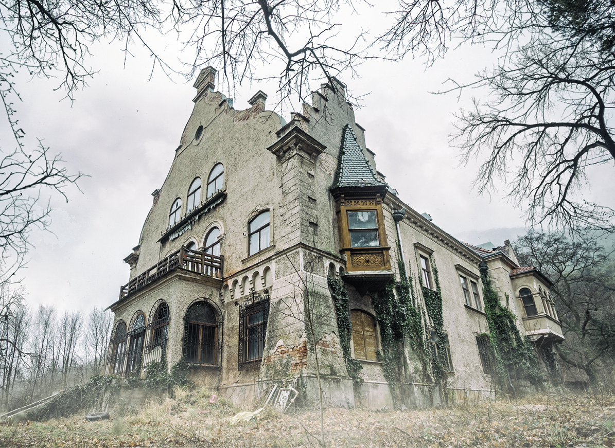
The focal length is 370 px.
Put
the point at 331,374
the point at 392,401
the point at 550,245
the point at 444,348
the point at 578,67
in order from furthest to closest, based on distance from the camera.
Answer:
1. the point at 550,245
2. the point at 444,348
3. the point at 392,401
4. the point at 331,374
5. the point at 578,67

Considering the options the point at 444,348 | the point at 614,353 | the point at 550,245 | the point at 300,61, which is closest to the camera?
the point at 300,61

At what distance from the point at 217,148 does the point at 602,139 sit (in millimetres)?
15676

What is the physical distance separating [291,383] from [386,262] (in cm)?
563

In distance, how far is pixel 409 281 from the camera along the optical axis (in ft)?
52.9

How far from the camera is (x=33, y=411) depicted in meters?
12.8

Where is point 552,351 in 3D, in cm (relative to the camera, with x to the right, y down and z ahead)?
(1618, 838, 2470)

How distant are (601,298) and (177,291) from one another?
33.6m

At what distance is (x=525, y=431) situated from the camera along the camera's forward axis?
20.9ft

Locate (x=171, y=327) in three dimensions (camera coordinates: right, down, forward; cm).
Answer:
(-489, 372, 1343)

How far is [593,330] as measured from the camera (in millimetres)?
27250

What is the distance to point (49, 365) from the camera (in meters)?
41.1

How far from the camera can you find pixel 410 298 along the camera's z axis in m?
15.4

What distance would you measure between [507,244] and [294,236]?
20572mm

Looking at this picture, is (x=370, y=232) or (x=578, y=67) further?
(x=370, y=232)

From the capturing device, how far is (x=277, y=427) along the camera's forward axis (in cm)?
750

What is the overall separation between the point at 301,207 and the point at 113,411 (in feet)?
29.4

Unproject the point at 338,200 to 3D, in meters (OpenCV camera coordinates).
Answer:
(1.26, -0.95, 15.00)

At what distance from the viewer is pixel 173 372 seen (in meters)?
12.7

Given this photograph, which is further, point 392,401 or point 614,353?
point 614,353

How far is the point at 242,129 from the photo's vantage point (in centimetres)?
1752

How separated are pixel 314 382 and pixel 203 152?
45.6 feet

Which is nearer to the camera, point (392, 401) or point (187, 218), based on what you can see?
point (392, 401)
